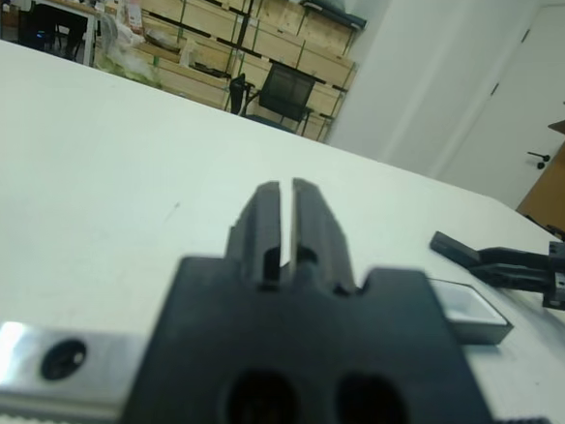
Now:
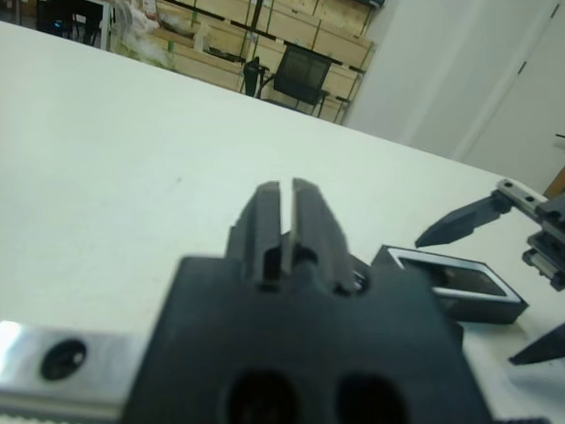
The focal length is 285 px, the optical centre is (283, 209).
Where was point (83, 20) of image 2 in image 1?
[66, 31]
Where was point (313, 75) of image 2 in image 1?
[298, 92]
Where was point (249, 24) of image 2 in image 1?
[235, 42]
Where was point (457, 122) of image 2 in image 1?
[434, 140]
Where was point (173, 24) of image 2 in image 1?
[159, 39]
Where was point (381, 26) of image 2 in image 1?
[362, 48]
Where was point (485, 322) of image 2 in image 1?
[473, 344]
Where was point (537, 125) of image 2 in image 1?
[509, 143]
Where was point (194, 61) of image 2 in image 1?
[180, 76]
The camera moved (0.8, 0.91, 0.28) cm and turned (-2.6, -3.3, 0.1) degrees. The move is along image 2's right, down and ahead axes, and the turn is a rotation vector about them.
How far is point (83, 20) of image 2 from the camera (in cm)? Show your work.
Match in image 1: (66, 31)
Lens distortion: small
Without the rotation = (66, 31) rotated by (2.6, 3.3, -0.1) degrees = (85, 21)
Disparity in x = 85 - 83 = 2 px, too small to triangulate
Depth by eye ≈ 323.5 cm
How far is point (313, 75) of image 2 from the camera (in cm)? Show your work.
Match in image 1: (298, 92)
Lens distortion: small
Without the rotation = (298, 92) rotated by (2.6, 3.3, -0.1) degrees = (315, 76)
Disparity in x = 315 - 313 = 2 px, too small to triangulate
Depth by eye ≈ 243.1 cm
